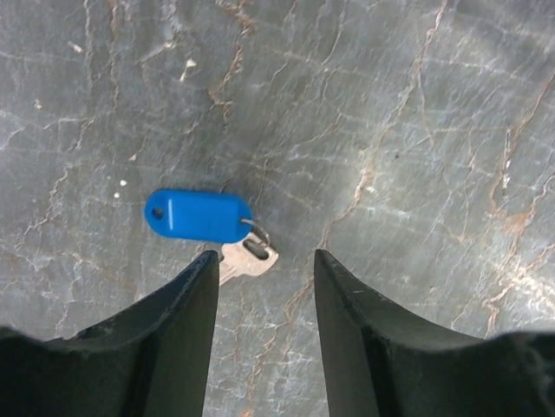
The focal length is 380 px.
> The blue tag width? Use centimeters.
2 centimetres.
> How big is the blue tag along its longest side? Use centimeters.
4 centimetres.
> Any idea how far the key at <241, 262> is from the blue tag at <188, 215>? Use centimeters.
4 centimetres.
